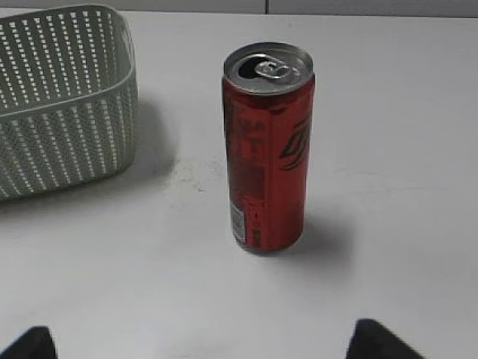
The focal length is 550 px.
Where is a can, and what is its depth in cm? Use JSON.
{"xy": [268, 148], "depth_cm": 32.3}
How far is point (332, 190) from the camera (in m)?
0.44
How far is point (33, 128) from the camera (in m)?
0.39
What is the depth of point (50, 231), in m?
0.44
